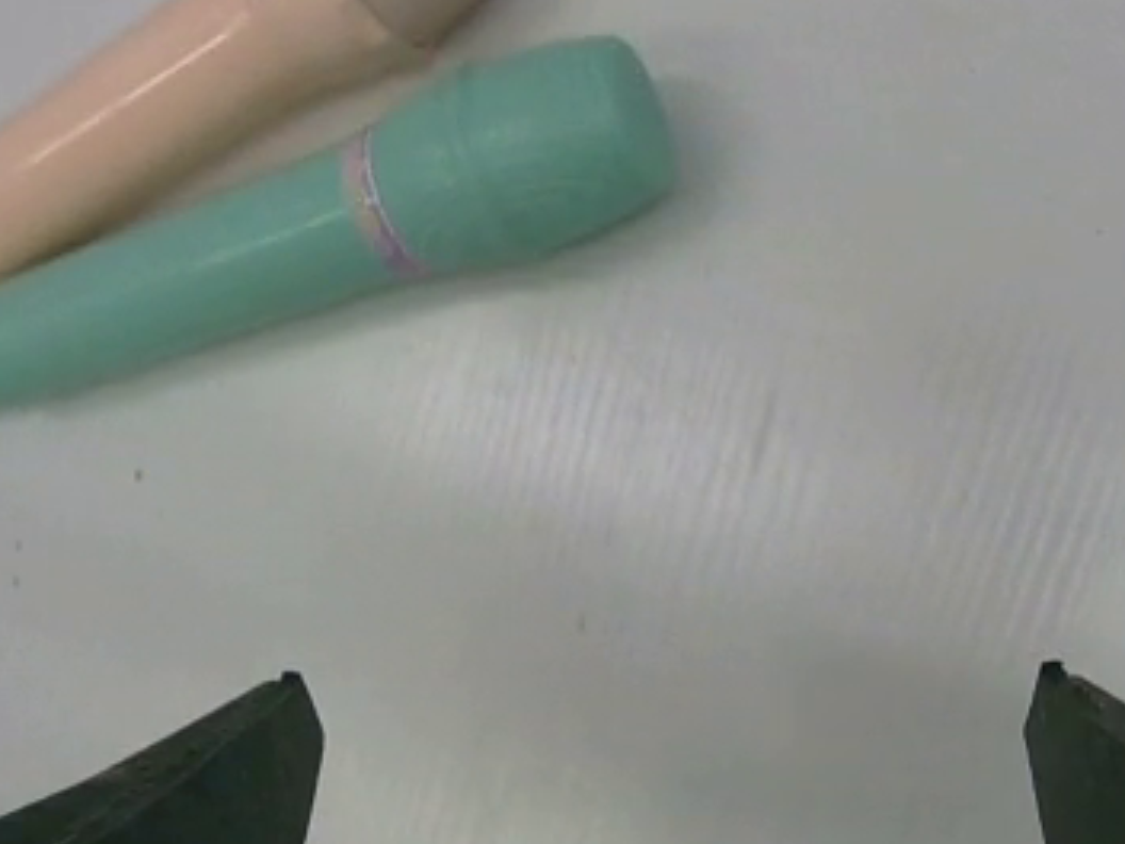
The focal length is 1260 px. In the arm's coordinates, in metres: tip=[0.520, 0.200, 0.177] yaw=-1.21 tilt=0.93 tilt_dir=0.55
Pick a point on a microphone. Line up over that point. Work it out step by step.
Microphone: pixel (525, 151)
Spot straight below the gripper: (858, 644)
Offset right in the image ≈ -0.064 m
Offset up in the image ≈ 0.109 m
Image right, in the arm's axes = (cos(yaw), sin(yaw)) = (cos(-1.21), sin(-1.21)) = (0.353, -0.936)
Image up, in the arm's axes = (-sin(yaw), cos(yaw)) = (0.936, 0.353)
Move = offset right * image right + offset up * image up = -0.064 * (0.353, -0.936) + 0.109 * (0.936, 0.353) = (0.079, 0.098) m
Target = tip + move = (0.520, 0.200) + (0.079, 0.098) = (0.599, 0.298) m
Distance to move = sqrt(0.079^2 + 0.098^2) = 0.126 m
Already lined up (within 0.02 m)? 0.126 >= 0.02, so no
